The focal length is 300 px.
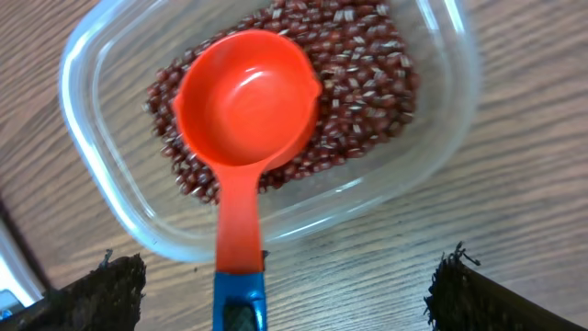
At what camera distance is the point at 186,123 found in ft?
0.44

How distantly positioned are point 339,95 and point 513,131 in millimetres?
97

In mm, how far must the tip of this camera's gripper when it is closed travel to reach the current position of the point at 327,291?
121

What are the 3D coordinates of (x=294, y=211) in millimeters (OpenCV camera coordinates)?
(2, 31, 195)

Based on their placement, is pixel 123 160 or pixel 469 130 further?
pixel 123 160

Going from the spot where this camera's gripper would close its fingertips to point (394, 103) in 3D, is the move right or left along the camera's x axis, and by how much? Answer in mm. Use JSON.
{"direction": "right", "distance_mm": 47}

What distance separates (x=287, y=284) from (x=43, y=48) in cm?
24.2

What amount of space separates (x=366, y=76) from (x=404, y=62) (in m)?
0.02

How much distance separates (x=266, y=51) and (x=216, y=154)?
54 millimetres

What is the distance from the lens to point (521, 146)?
159mm

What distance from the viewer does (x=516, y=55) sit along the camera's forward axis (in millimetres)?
152

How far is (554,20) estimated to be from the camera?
0.15 m

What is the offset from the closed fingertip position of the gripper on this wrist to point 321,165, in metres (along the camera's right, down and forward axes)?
(0.015, -0.034, 0.058)

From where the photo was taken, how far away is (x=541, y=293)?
172 mm

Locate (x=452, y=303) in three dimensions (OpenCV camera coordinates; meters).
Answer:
(0.046, 0.040, 0.085)

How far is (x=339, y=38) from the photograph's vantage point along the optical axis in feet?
0.46

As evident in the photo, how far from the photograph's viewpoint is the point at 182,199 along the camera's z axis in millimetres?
212

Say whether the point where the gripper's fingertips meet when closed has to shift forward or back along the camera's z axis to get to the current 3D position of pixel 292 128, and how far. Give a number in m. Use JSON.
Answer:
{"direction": "forward", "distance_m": 0.048}

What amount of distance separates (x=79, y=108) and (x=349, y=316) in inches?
7.80

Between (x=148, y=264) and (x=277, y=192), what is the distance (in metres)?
0.12

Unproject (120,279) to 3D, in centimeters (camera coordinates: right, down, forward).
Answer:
(-4.7, 3.2, 8.2)

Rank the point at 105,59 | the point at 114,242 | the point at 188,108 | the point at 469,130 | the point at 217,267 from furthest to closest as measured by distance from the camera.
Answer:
1. the point at 114,242
2. the point at 105,59
3. the point at 469,130
4. the point at 188,108
5. the point at 217,267

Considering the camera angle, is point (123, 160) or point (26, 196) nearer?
point (123, 160)

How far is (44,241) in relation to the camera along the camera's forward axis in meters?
0.25

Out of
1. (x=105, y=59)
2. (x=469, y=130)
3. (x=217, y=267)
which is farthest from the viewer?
(x=105, y=59)

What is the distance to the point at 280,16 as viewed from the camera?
14.7cm

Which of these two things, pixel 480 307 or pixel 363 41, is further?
pixel 363 41
